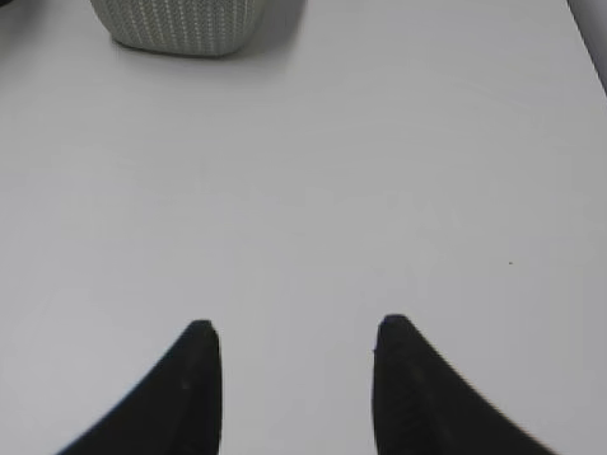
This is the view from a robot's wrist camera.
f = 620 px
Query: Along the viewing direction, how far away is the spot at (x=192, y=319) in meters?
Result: 0.376
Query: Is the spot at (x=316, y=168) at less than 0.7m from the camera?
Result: Yes
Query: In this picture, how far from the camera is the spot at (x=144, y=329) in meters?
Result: 0.371
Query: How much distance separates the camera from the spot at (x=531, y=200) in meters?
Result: 0.445
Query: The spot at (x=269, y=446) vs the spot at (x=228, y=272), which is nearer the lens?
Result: spot at (x=269, y=446)
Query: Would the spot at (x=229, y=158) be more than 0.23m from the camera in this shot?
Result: Yes
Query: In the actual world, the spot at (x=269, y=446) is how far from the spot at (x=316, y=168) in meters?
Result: 0.204
